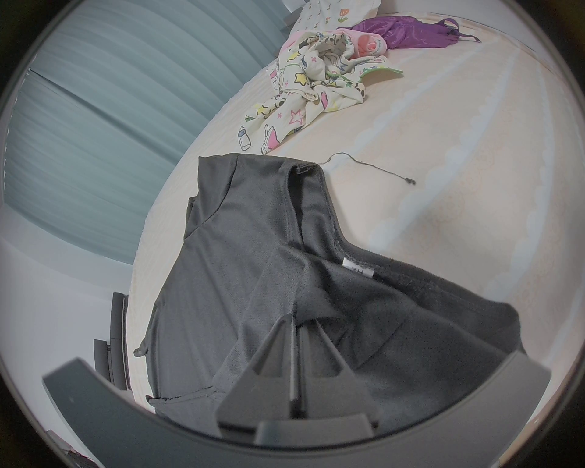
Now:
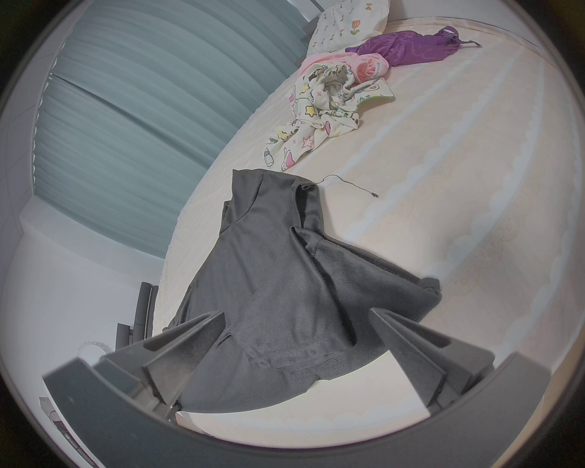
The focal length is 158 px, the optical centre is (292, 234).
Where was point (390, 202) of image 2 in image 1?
[433, 192]
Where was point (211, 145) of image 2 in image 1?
[180, 139]
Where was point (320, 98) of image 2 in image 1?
[314, 64]
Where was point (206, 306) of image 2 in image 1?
[175, 333]
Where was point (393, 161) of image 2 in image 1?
[422, 139]
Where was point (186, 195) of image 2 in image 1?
[154, 194]
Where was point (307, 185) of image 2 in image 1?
[305, 166]
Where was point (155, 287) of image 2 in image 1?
[127, 298]
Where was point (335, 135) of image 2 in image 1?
[333, 109]
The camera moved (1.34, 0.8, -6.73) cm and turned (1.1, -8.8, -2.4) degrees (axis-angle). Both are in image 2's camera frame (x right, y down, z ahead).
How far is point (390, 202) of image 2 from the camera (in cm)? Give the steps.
Match in image 1: (433, 192)
Lens distortion: too large to triangulate
Depth by eye ≈ 13.5 cm
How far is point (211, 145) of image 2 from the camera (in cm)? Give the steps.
Match in image 1: (180, 139)
Lens distortion: too large to triangulate
Depth by eye ≈ 126.5 cm
